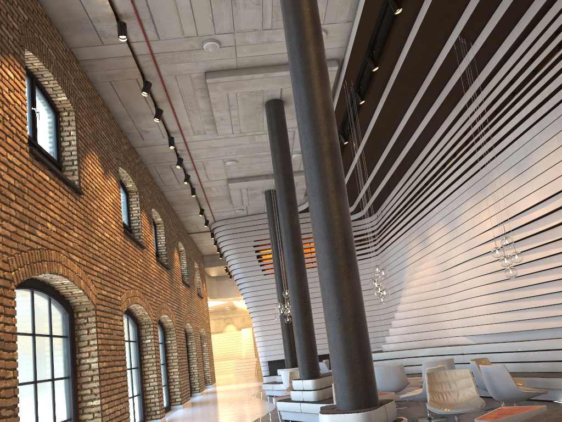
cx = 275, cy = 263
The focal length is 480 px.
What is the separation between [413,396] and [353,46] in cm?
559

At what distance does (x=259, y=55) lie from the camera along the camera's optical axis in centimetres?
814

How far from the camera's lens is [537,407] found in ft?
16.6

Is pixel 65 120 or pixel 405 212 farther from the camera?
pixel 405 212

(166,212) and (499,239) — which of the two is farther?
(166,212)

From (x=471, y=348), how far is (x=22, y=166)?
323 inches

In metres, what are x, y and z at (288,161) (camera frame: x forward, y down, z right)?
(9.16, -1.93, 0.25)

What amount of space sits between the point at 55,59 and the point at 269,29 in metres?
3.16

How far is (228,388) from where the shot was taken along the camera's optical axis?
19133 millimetres

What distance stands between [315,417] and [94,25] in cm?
688

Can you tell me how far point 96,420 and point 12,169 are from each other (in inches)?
145

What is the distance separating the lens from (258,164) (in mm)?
12849

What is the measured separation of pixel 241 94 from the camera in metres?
9.01

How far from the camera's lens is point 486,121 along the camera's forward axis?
329 inches

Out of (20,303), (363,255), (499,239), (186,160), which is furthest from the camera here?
(363,255)

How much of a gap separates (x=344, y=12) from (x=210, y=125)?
397 cm

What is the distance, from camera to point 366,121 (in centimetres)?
1066

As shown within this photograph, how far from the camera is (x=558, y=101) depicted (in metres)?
6.24

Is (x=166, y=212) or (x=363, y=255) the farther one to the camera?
(x=363, y=255)

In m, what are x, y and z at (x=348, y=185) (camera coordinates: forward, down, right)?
(14.37, -2.31, 2.18)

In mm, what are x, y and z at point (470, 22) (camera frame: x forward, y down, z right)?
(7054, -3504, 2846)

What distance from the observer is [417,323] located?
11273 mm

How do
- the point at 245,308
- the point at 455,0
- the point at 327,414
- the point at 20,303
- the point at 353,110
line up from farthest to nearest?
1. the point at 245,308
2. the point at 353,110
3. the point at 455,0
4. the point at 20,303
5. the point at 327,414
